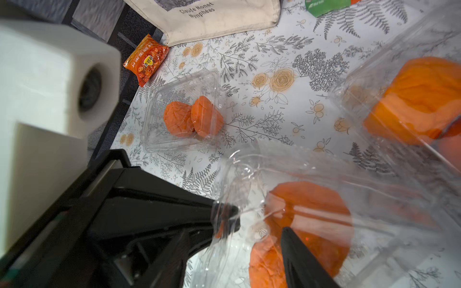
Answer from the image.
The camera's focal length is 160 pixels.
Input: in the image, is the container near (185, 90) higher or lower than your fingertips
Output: higher
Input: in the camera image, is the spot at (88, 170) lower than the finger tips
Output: no
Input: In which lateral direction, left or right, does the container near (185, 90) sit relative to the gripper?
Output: left
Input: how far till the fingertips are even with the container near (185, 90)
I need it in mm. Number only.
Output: 330
